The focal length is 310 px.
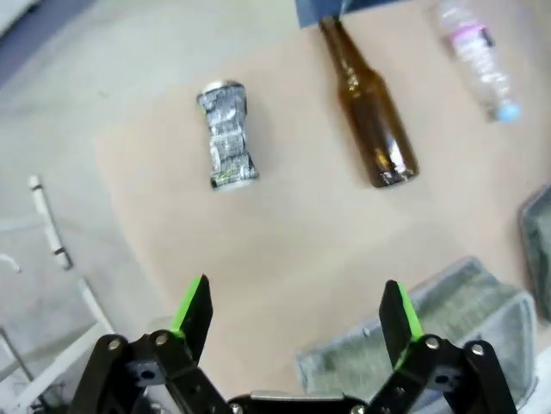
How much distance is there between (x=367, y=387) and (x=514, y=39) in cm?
51.3

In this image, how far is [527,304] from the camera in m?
0.248

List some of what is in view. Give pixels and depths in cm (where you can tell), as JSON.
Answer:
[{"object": "crumpled silver can", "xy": [225, 147], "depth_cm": 30.6}, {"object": "grey woven basket", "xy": [430, 320], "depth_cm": 30.9}, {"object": "clear plastic bottle", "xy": [475, 56]}, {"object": "tan table", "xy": [284, 242], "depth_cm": 35.7}, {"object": "brown glass bottle", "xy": [370, 129]}]

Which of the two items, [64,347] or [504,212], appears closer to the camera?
[504,212]

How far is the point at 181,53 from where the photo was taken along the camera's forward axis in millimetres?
1183

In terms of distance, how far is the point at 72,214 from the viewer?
50.42 inches

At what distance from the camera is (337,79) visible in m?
0.334

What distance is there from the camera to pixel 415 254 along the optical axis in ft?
1.160

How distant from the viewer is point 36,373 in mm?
1409

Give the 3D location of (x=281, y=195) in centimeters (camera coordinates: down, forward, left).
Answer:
(-1.8, 35.1, -0.6)

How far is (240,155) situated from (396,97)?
19.7cm

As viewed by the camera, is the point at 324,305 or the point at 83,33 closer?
the point at 324,305

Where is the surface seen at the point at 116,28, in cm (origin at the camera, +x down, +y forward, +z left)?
(-87.6, 117.6, 76.0)

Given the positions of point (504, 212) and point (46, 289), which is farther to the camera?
point (46, 289)

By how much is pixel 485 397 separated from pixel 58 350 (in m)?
2.002

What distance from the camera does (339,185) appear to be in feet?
1.139

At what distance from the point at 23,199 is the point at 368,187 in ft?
5.674

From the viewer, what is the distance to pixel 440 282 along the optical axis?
35.1cm
